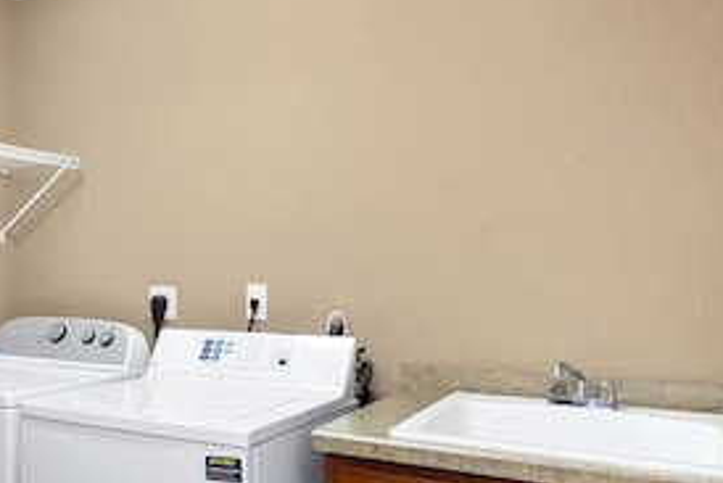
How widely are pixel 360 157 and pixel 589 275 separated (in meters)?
0.74

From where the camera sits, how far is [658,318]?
1.96 m

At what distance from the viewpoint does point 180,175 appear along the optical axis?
8.29ft

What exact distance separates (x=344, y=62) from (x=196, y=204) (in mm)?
698

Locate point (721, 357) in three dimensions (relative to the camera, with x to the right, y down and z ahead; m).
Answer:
(0.83, 0.29, 1.90)

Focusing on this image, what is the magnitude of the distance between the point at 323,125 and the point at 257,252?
46 centimetres

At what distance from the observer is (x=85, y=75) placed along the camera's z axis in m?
2.72

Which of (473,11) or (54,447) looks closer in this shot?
(54,447)

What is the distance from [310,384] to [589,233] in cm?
84

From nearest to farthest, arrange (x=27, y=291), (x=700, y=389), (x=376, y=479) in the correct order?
1. (x=376, y=479)
2. (x=700, y=389)
3. (x=27, y=291)

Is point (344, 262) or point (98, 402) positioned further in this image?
point (344, 262)

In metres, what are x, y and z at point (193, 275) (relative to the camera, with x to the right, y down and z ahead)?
(-0.61, 0.12, 2.48)

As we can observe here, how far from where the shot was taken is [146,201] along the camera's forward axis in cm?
258

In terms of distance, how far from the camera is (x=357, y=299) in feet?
7.38

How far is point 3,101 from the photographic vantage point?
2.80 m

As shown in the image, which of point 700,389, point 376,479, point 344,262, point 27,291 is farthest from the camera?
point 27,291

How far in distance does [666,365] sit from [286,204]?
45.7 inches

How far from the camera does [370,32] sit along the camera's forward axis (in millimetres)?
2285

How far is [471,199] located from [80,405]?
122 cm

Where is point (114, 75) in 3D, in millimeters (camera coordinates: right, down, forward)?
(-958, -636, 2666)

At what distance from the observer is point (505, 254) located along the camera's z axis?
2.10 meters

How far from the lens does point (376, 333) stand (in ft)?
7.28
